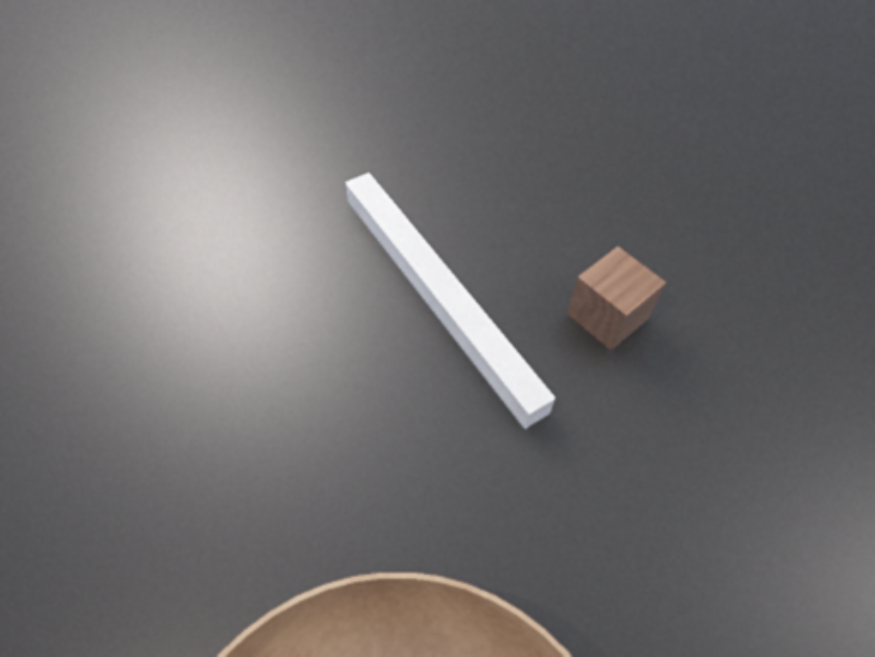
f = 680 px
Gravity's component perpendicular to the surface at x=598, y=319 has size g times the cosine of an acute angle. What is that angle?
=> Roughly 90 deg
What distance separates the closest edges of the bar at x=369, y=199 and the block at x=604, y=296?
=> Roughly 4 centimeters
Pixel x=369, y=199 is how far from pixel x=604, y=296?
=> Roughly 14 centimeters
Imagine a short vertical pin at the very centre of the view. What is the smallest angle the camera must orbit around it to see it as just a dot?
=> Roughly 35 deg
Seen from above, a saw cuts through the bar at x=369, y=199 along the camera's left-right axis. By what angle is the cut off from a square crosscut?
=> Roughly 35 deg
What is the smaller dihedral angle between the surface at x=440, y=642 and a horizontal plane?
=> Roughly 44 deg
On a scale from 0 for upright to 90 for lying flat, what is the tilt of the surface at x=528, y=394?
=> Roughly 89 deg
